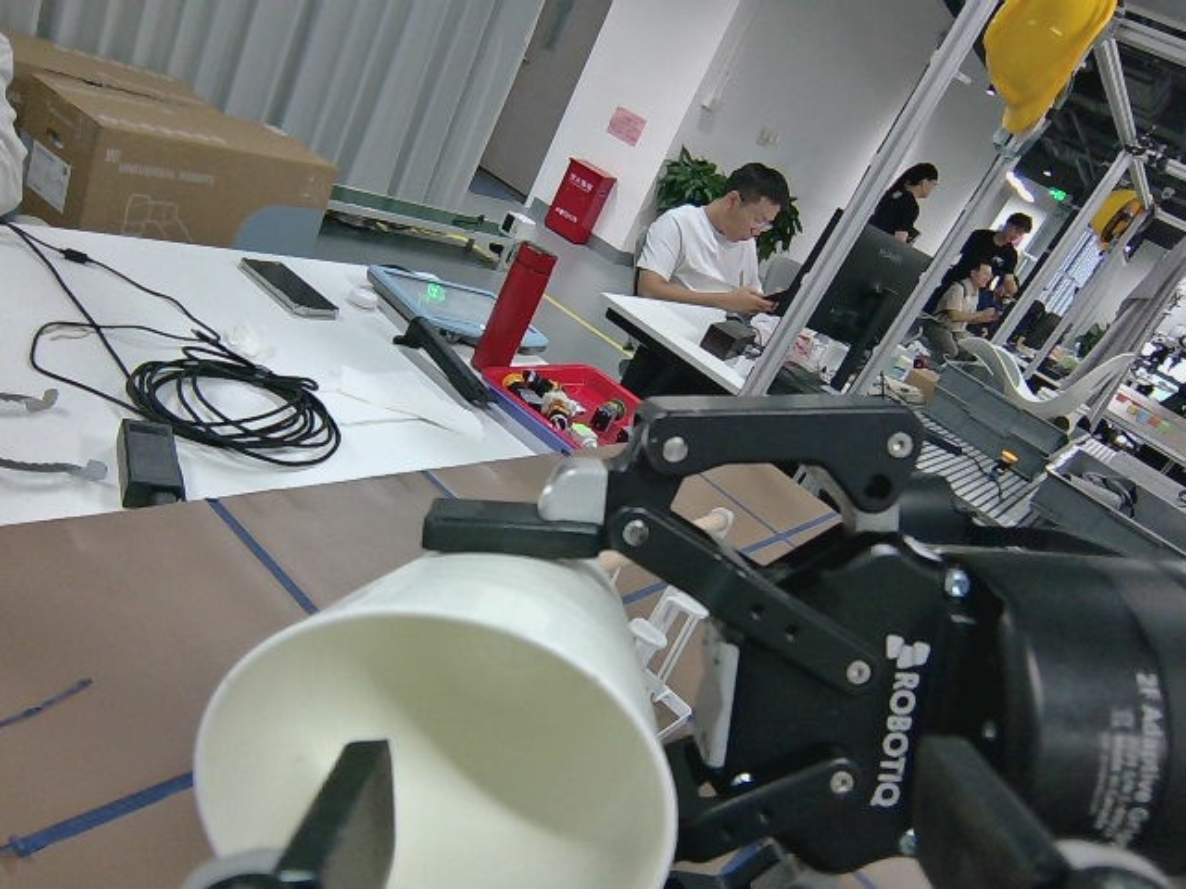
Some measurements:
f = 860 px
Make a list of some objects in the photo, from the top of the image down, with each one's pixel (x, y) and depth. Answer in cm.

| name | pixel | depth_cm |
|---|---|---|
| cardboard box | [32, 56] | 268.0 |
| cardboard box | [102, 160] | 246.4 |
| smartphone | [278, 280] | 132.5 |
| red cylindrical can | [521, 293] | 135.4 |
| black coiled cable | [295, 430] | 98.0 |
| black power adapter | [149, 467] | 77.1 |

